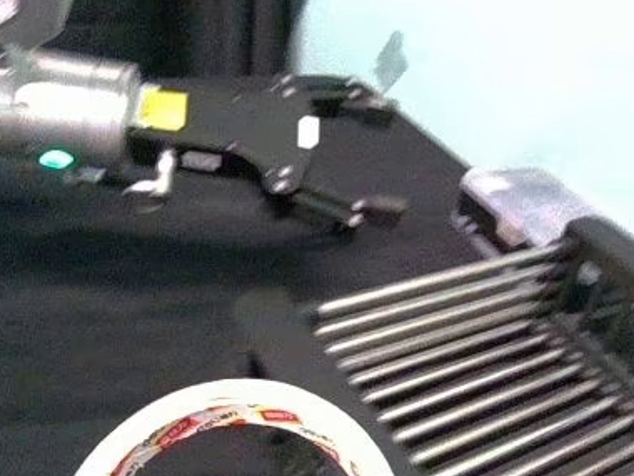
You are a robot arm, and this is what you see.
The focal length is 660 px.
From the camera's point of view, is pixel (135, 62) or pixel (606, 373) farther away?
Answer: Pixel (135, 62).
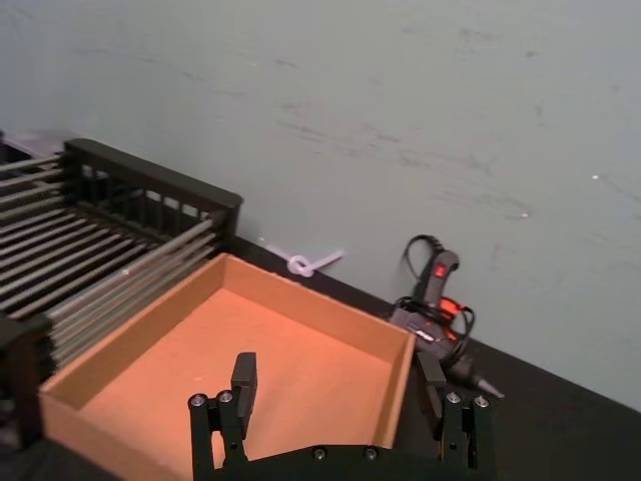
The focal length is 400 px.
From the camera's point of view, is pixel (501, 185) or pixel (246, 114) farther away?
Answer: Pixel (246, 114).
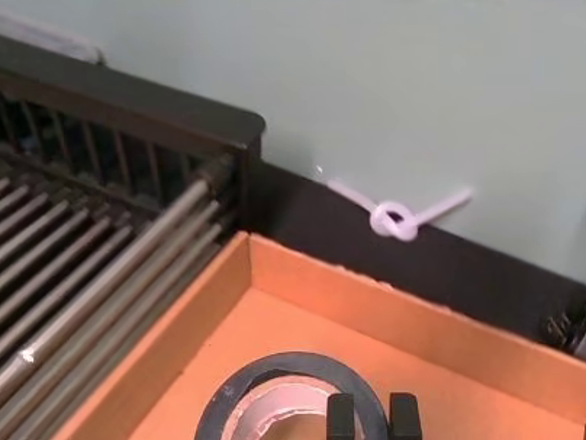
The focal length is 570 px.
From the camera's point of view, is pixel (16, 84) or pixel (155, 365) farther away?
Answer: Pixel (16, 84).
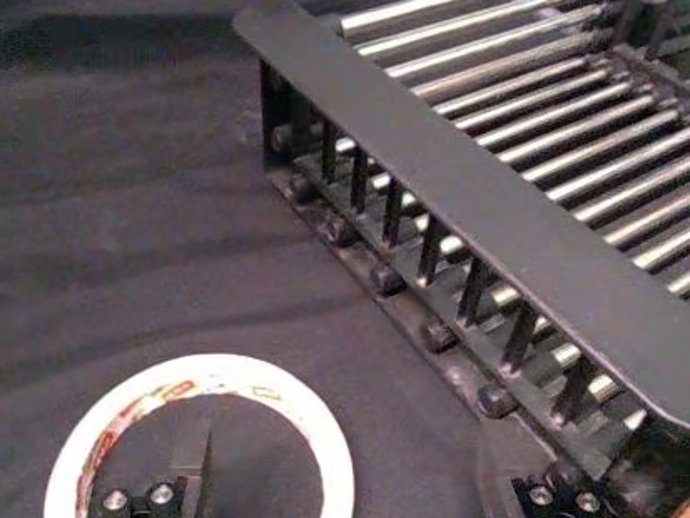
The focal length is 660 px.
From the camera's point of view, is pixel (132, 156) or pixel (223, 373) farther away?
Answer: Pixel (132, 156).
